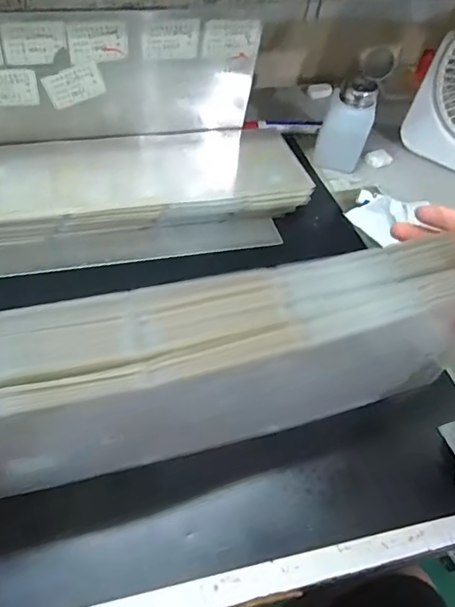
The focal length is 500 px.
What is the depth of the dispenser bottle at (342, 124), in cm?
60.3
